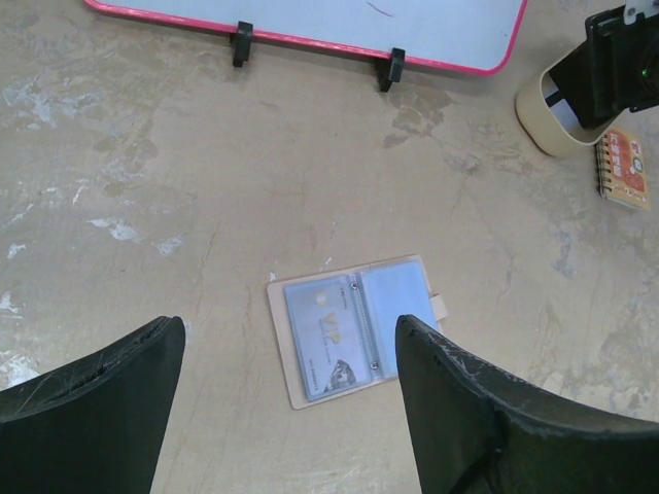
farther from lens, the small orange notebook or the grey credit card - The small orange notebook
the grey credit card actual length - 3.7 inches
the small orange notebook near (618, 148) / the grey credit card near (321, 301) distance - 18.1 inches
